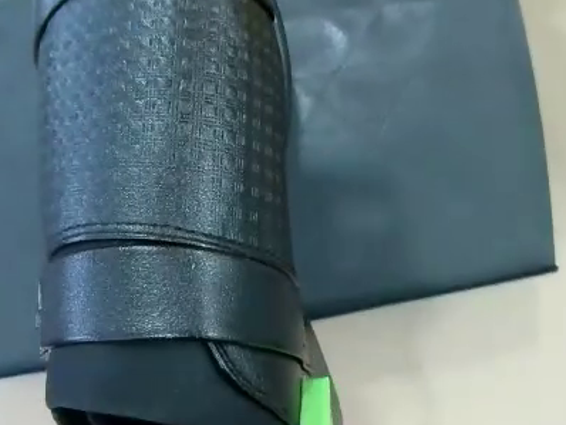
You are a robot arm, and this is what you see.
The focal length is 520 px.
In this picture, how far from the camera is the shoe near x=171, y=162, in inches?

4.5 inches.

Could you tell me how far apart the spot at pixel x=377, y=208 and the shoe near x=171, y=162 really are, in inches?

7.9 inches.

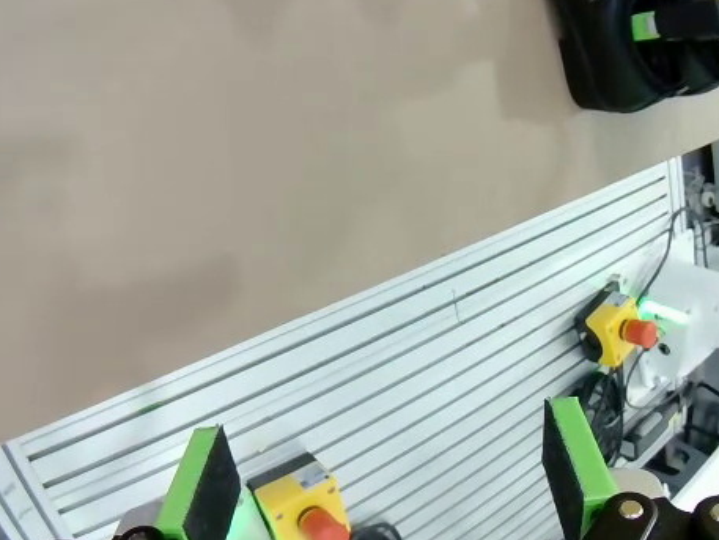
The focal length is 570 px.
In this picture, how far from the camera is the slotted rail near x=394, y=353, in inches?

23.9 inches.

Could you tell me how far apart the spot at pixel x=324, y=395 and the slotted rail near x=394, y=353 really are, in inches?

3.5 inches.

